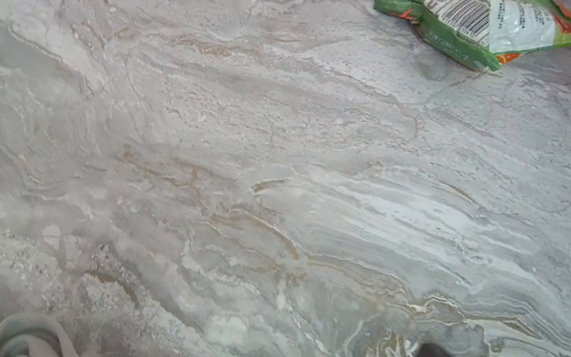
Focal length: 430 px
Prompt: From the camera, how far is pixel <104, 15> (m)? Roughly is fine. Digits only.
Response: 0.35

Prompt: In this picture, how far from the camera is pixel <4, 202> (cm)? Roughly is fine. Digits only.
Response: 27

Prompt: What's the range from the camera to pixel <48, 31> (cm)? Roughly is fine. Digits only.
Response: 33

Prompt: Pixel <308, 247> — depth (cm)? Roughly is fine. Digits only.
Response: 30

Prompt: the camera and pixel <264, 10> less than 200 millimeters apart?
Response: No

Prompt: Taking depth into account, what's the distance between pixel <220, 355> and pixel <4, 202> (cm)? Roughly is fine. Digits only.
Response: 17

